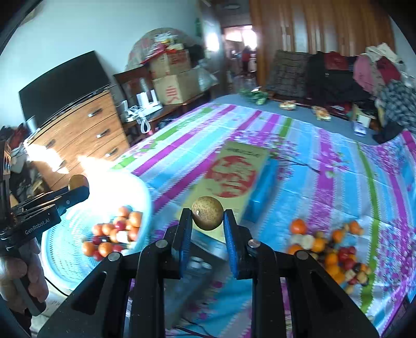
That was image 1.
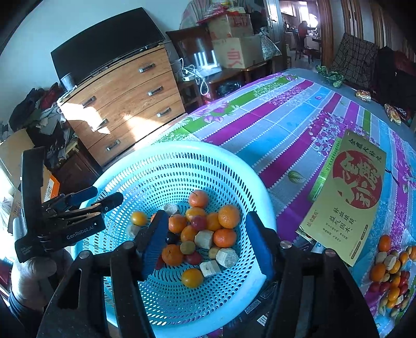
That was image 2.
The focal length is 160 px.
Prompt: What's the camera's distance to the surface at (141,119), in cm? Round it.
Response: 98 centimetres

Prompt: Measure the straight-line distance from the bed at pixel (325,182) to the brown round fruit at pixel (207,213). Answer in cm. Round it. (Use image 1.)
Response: 52 centimetres

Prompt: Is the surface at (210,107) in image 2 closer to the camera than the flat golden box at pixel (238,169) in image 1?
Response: no

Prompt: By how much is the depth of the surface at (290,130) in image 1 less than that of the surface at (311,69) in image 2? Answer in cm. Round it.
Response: 163 centimetres

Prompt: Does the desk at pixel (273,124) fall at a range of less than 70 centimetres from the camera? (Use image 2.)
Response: yes

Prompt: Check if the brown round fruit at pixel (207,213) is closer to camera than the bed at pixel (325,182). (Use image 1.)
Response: yes

